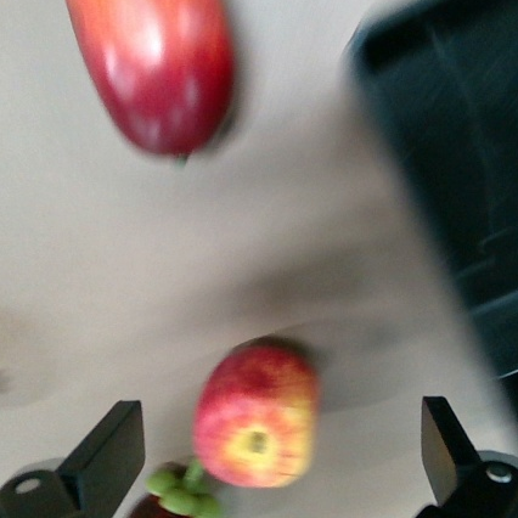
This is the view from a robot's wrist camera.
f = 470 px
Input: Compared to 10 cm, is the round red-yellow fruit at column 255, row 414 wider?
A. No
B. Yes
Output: A. No
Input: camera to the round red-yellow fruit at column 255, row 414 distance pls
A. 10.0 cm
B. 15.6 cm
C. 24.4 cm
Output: C. 24.4 cm
